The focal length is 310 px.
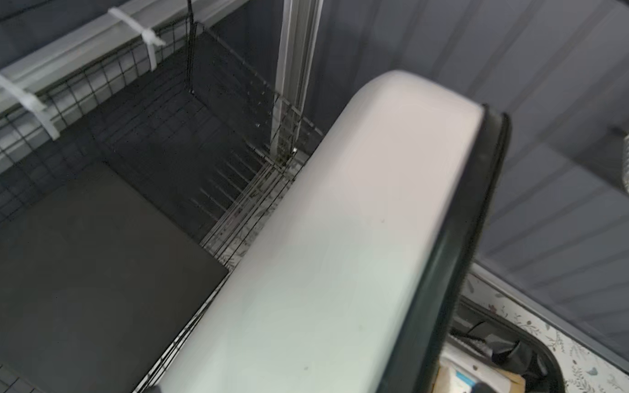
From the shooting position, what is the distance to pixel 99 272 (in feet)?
0.734

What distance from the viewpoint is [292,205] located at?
17.1 centimetres

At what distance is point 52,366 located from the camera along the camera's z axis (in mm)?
192

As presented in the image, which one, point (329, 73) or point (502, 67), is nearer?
point (502, 67)

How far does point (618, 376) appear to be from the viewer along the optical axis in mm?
573

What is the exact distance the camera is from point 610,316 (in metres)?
0.569

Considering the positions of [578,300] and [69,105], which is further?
[578,300]

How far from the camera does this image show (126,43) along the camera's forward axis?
0.753 ft

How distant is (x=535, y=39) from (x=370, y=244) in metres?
0.364

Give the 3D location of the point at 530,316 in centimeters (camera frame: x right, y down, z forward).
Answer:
(44.2, 23.0, 60.4)

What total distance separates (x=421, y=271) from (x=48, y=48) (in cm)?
26.0

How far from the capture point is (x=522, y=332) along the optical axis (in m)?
0.474

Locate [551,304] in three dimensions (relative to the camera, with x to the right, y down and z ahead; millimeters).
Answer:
(502, 216, 628)

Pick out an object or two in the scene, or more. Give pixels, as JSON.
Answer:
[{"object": "black wire basket", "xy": [66, 261]}]

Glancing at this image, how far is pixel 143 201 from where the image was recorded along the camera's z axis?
10.18 inches

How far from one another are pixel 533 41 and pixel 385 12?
18.1 centimetres

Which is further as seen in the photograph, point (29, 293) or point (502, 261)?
point (502, 261)

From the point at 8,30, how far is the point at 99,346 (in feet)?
0.621
